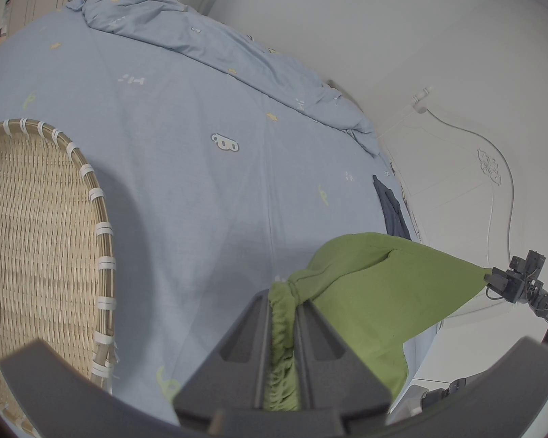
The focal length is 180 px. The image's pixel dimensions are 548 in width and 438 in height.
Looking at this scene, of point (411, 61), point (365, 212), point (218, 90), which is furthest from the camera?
point (411, 61)

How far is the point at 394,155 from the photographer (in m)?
1.013

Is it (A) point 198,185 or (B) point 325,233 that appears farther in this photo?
(B) point 325,233

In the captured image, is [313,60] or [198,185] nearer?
[198,185]

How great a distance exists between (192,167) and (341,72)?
1681mm

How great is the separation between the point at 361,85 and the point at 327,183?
1.605 m

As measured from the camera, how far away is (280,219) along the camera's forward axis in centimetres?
29.1

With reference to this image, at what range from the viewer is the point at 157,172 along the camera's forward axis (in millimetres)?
199

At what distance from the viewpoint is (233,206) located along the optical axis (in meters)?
0.249

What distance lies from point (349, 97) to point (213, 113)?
1.593m

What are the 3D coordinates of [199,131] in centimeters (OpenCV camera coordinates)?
(-12.8, -14.5, 26.1)

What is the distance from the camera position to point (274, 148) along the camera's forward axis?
356mm

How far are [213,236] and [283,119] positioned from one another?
1.234 feet

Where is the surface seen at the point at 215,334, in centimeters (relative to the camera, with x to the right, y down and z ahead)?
(-6.6, 13.0, 17.4)

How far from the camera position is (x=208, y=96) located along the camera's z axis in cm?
30.3

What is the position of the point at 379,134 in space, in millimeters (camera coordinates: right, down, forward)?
(816, -651, 1131)

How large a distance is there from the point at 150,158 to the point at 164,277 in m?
0.153

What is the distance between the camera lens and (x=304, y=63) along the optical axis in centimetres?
110.4

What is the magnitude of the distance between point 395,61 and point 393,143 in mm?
904

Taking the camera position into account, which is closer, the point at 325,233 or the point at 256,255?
the point at 256,255

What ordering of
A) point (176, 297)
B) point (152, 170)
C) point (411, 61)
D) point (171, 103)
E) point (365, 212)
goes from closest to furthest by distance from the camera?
point (176, 297) → point (152, 170) → point (171, 103) → point (365, 212) → point (411, 61)

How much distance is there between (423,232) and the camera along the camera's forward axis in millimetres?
803

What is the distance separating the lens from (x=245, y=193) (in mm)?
270
